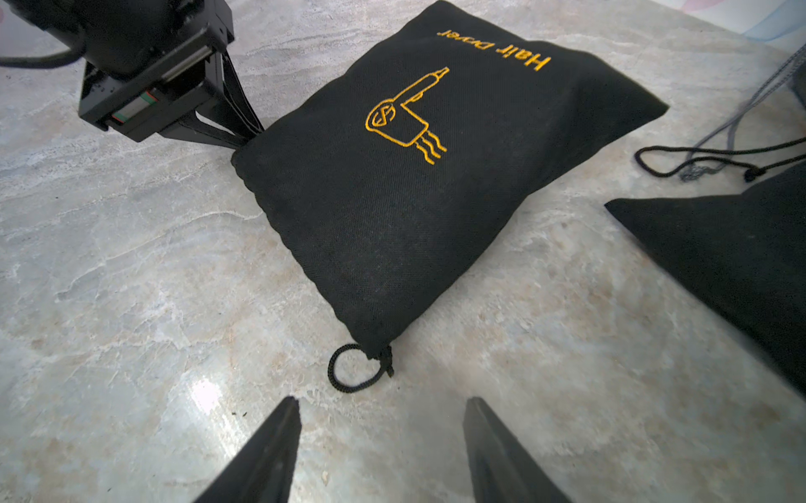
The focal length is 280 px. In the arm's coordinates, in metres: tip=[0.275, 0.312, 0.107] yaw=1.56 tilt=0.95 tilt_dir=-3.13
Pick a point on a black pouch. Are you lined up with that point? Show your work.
Black pouch: at (414, 175)
Going straight down, the gripper lands at: (390, 412)
Gap right in the picture ≈ 0.016 m
Gap up in the picture ≈ 0.122 m
Picture right, in the arm's axes = (cos(yaw), sin(yaw)) = (cos(1.56), sin(1.56)) = (0.011, 1.000)
Picture up, in the arm's axes = (-sin(yaw), cos(yaw)) = (-1.000, 0.011)
Move = gap right × picture right + gap up × picture up = 0.016 × (0.011, 1.000) + 0.122 × (-1.000, 0.011) = (-0.122, 0.017) m
Target = tip + move = (0.275, 0.312) + (-0.122, 0.017) = (0.153, 0.329) m
Length of the move = √((-0.122)² + 0.017²) = 0.123 m
Lined up (within 0.02 m)? 0.123 ≥ 0.02, so no
